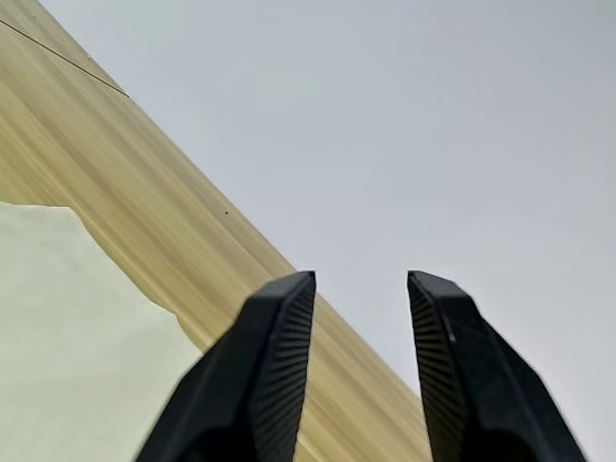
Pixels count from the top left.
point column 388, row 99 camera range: 60 cm
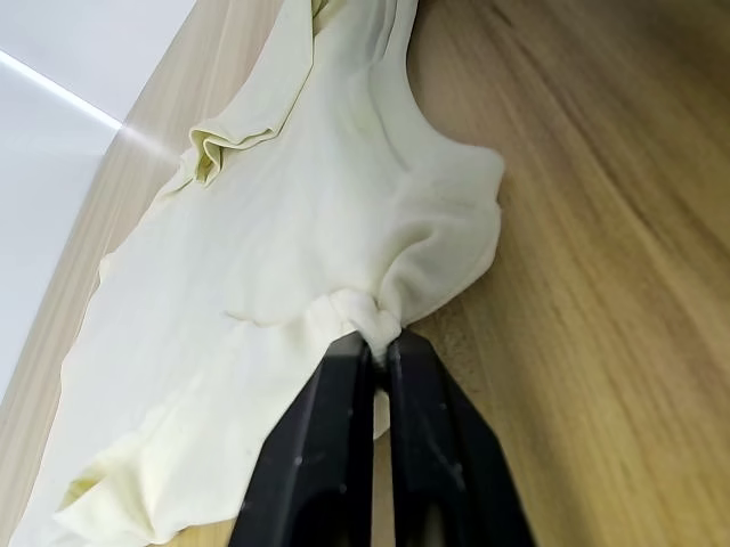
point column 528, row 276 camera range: 10 cm
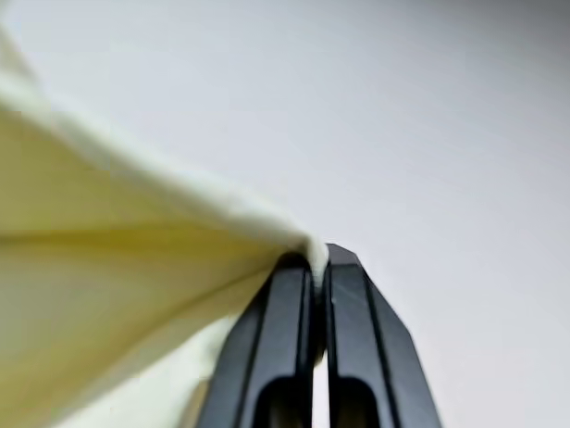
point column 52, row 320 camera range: 14 cm
